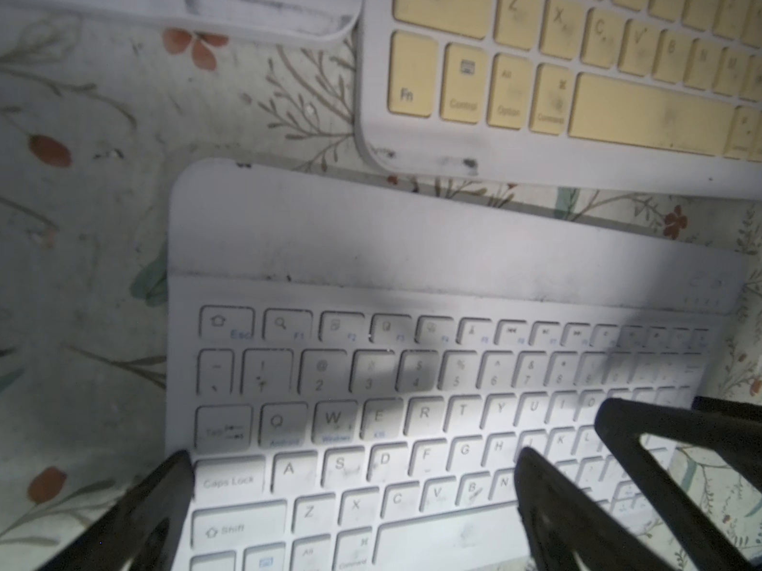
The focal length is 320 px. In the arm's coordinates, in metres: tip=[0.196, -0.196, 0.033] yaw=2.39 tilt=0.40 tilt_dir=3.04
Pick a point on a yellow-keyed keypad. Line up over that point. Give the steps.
Yellow-keyed keypad: at (511, 77)
Spot straight below the gripper: (338, 434)
Offset right in the picture ~ 0.056 m
Offset up in the picture ~ 0.106 m
Picture right, in the arm's axes = (cos(yaw), sin(yaw)) = (cos(2.39), sin(2.39)) = (-0.731, 0.683)
Picture up, in the arm's axes = (-sin(yaw), cos(yaw)) = (-0.683, -0.731)
Move = offset right * picture right + offset up * picture up = 0.056 * (-0.731, 0.683) + 0.106 * (-0.683, -0.731) = (-0.113, -0.039) m
Target = tip + move = (0.196, -0.196) + (-0.113, -0.039) = (0.083, -0.235) m
Distance to move = sqrt((-0.113)**2 + (-0.039)**2) = 0.120 m
Lined up before the move (within 0.02 m)? 0.120 >= 0.02, so no
